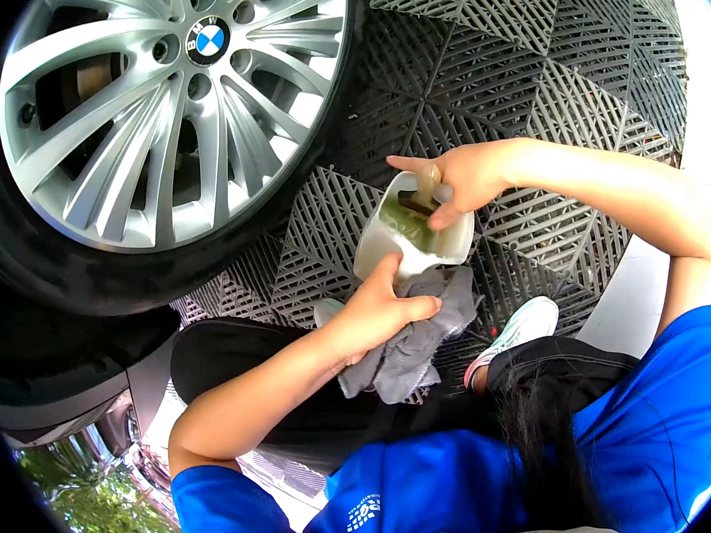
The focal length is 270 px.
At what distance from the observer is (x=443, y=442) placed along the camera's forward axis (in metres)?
0.217

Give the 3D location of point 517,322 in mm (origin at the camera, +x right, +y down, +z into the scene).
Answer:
(307, 111, 448)

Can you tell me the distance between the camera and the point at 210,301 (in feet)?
2.698

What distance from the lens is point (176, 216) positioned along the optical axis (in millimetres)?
292

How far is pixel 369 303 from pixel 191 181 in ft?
1.163

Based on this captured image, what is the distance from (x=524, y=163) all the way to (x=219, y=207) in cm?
36.1

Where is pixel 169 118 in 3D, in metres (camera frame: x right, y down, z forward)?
(-0.205, -0.153, 0.210)

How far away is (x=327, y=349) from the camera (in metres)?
0.225

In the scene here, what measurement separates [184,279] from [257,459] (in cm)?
133.2

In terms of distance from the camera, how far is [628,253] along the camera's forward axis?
1.094 feet

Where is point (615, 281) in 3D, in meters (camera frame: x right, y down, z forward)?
(0.512, 0.042, 0.356)

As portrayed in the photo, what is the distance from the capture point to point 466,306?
0.913 ft

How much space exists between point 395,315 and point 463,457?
148mm

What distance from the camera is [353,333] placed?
226 mm

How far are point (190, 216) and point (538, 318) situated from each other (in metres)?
0.598

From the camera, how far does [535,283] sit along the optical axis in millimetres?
453

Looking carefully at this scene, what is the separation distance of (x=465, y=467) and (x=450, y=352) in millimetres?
386

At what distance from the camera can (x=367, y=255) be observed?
37.4cm
